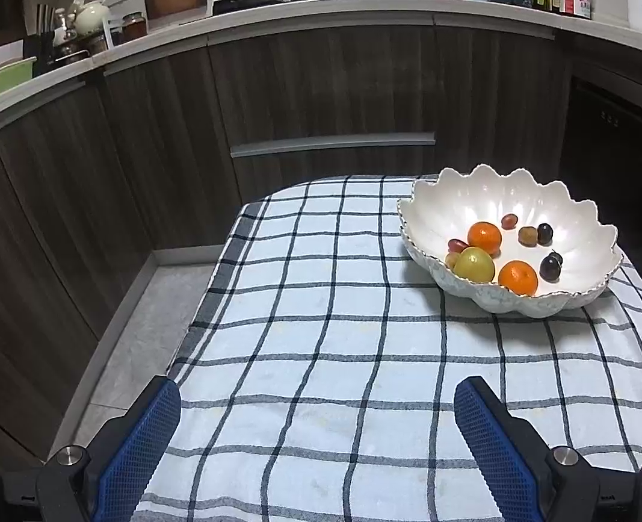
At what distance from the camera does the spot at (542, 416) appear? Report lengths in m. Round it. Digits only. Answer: 0.26
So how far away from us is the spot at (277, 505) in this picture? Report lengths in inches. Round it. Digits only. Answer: 9
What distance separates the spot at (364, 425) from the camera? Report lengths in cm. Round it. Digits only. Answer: 28
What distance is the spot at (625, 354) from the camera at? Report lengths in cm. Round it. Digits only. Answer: 29
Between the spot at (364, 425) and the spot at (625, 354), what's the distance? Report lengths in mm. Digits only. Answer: 293
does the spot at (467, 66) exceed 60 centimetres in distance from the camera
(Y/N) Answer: Y.
